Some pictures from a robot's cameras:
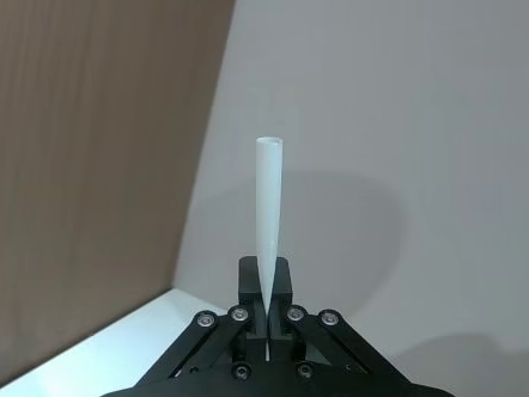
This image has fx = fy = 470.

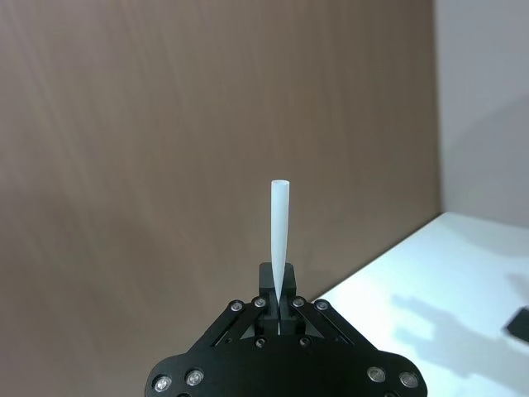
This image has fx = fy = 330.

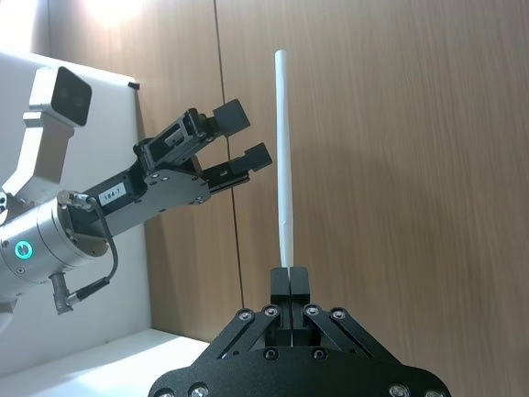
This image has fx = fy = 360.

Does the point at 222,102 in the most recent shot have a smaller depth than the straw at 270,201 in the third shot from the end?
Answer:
No.
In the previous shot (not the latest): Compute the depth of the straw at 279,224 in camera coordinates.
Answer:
About 163 mm.
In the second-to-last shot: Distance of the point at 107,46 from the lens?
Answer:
About 362 mm.
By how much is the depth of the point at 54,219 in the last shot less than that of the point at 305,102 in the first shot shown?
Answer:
401 mm.
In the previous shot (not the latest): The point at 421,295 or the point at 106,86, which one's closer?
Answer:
The point at 106,86.
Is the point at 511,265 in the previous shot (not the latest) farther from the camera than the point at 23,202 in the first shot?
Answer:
Yes.
